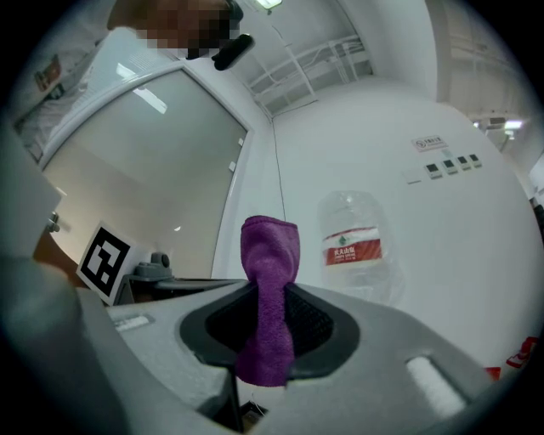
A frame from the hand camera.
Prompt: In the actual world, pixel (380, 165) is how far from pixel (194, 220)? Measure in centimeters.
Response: About 108.2 cm

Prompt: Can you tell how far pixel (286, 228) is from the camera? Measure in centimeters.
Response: About 12.0 cm

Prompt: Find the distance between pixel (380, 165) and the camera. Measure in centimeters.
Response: About 59.0 cm

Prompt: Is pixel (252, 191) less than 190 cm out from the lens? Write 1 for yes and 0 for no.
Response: 1

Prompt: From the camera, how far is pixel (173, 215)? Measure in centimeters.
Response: About 51.5 cm

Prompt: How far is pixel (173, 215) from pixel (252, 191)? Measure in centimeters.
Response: About 57.9 cm

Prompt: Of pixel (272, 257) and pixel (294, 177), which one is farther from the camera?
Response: Pixel (294, 177)

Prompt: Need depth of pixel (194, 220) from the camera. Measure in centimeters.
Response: About 59.5 cm

